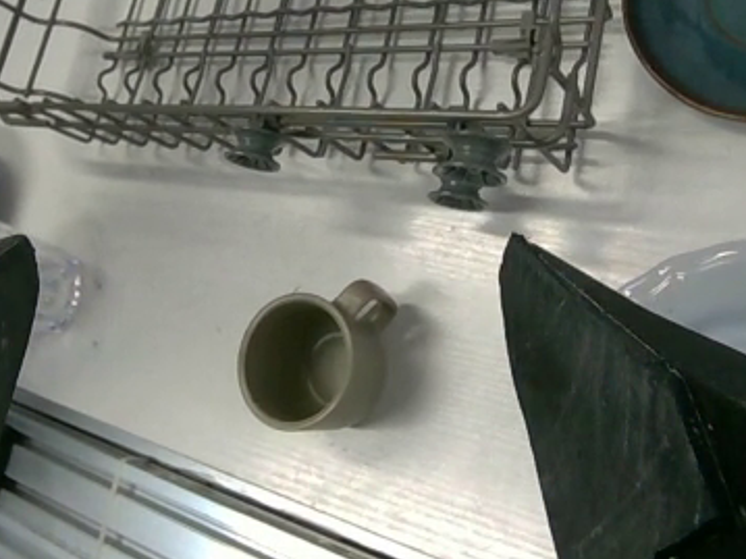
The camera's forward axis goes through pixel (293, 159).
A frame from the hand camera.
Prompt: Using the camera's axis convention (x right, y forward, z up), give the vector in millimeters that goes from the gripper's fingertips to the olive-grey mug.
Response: [16, 296, -91]

